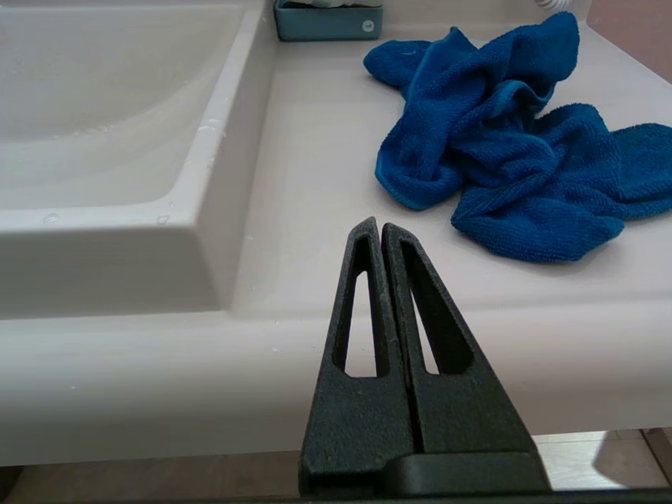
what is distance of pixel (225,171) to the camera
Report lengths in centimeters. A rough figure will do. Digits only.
25
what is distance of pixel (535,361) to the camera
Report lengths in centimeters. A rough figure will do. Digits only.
20
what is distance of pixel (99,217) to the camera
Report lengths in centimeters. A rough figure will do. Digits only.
19
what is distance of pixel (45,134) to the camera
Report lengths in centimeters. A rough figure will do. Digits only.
48
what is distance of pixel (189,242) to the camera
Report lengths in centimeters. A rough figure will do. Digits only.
20
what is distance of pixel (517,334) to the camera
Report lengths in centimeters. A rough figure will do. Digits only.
20
